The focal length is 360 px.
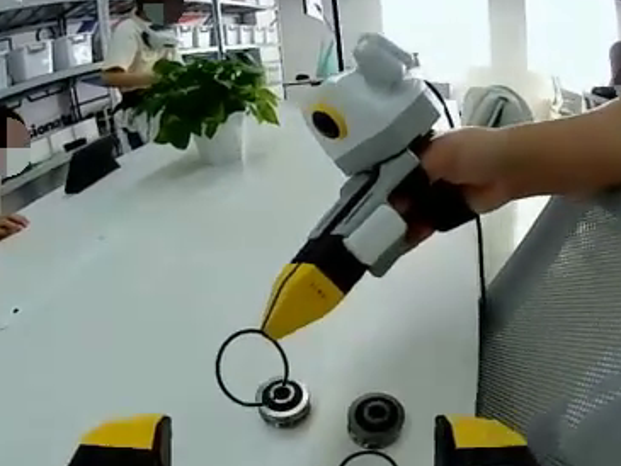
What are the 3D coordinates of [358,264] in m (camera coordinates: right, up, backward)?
(0.026, -0.017, -0.195)

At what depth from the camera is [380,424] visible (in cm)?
22.1

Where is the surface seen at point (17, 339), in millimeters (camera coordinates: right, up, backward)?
(-389, -132, -342)

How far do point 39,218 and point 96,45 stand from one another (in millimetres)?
2181

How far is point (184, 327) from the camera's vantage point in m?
0.358

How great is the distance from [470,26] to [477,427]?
596.9 cm

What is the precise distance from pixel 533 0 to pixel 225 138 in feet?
19.105

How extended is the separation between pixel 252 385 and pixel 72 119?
122.73 inches

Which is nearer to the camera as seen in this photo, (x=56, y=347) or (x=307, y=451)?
(x=307, y=451)

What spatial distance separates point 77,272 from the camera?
1.570 feet

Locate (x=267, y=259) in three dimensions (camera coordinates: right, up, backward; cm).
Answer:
(-5.6, -3.4, -46.6)

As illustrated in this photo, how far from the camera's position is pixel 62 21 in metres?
2.004

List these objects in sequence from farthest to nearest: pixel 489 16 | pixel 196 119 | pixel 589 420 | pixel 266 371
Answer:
pixel 489 16, pixel 196 119, pixel 266 371, pixel 589 420

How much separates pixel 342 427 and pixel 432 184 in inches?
7.38

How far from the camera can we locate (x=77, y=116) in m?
2.432

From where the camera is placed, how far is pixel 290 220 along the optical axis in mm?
564

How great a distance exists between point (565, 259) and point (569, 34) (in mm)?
6089

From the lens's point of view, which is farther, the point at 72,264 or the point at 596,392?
the point at 72,264

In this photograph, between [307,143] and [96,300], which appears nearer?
[96,300]

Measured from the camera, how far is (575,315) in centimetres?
21.2

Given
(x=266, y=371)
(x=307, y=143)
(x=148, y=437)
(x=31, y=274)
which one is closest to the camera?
(x=148, y=437)

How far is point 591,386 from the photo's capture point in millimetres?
164

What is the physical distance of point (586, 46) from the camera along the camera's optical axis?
12.387 feet
